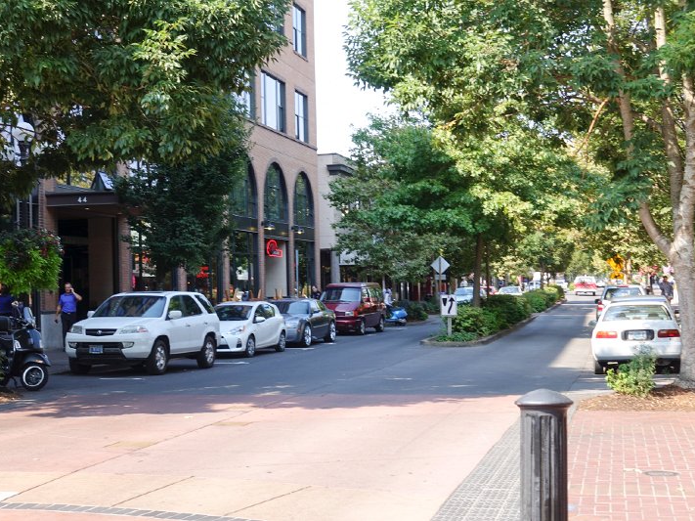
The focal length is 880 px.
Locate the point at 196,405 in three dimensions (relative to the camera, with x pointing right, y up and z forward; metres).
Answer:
(-2.24, -2.15, 13.09)

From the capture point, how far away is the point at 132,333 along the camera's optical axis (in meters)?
17.5

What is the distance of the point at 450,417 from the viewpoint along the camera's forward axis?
11.5 meters

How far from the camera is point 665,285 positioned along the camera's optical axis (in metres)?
39.4

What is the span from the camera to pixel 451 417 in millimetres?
11500

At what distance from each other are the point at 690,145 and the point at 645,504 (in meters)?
7.13

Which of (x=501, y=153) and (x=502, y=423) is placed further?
(x=501, y=153)

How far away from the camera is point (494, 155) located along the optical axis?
26395 mm

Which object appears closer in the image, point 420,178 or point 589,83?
point 589,83

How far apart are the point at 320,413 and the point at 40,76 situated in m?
6.09

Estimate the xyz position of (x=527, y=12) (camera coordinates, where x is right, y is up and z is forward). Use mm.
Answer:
(2567, 3544, 12524)

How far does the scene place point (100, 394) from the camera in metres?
14.7

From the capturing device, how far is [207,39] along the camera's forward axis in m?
13.2

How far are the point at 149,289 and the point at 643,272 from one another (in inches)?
1506

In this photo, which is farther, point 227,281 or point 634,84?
point 227,281

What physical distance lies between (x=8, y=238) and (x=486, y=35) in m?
9.54

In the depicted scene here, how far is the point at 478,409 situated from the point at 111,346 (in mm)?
8378

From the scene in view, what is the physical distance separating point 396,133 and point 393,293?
87.2ft

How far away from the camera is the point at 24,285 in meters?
16.3

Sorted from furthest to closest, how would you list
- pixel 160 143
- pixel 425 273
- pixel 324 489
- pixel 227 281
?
1. pixel 425 273
2. pixel 227 281
3. pixel 160 143
4. pixel 324 489

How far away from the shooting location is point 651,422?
1056cm

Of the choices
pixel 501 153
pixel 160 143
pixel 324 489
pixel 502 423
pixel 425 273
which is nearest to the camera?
pixel 324 489

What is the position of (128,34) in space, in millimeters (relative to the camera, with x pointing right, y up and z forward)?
(-3253, 3355, 13075)
